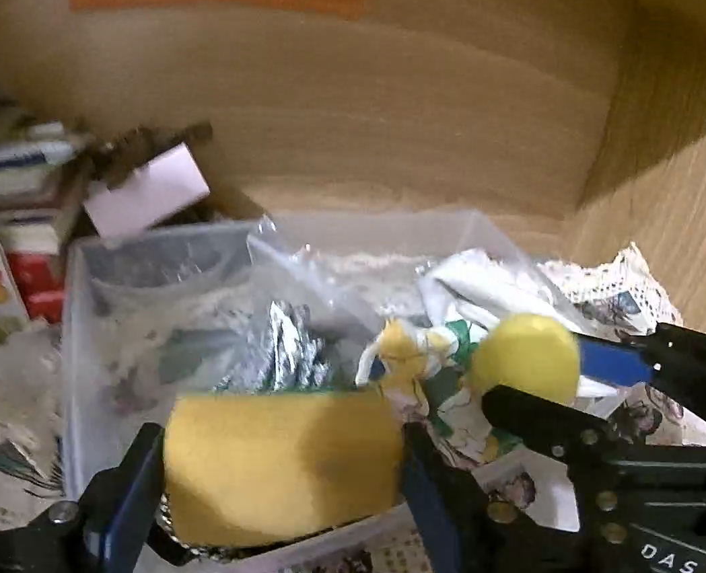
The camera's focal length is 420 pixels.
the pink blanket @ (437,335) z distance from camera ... no pink blanket in view
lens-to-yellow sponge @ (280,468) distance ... 104 mm
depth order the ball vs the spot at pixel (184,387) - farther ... the spot at pixel (184,387)
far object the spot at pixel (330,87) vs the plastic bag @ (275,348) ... the spot at pixel (330,87)
